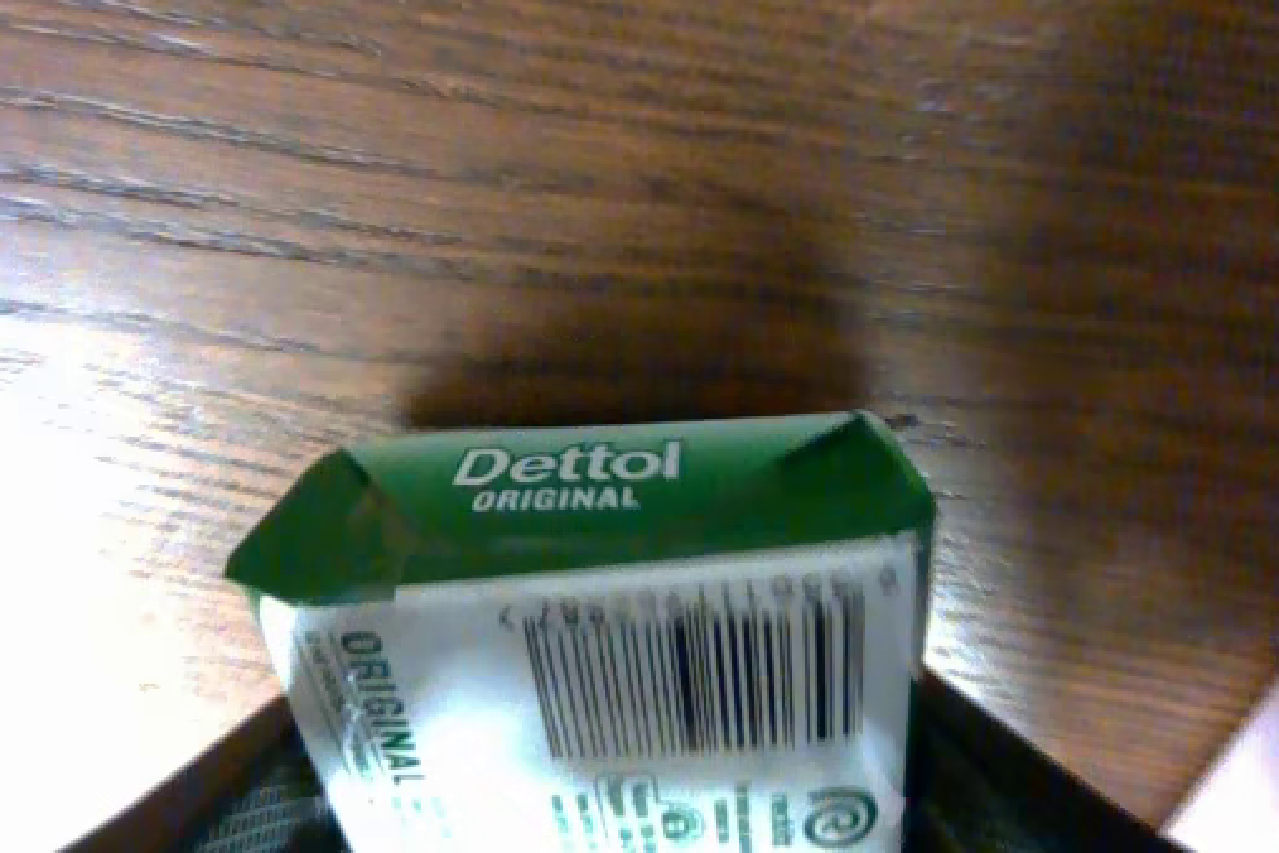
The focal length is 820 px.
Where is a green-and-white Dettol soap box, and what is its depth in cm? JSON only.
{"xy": [624, 632], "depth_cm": 6.4}
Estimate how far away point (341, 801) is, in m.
0.072
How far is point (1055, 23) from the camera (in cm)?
7.2
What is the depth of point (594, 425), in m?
0.089
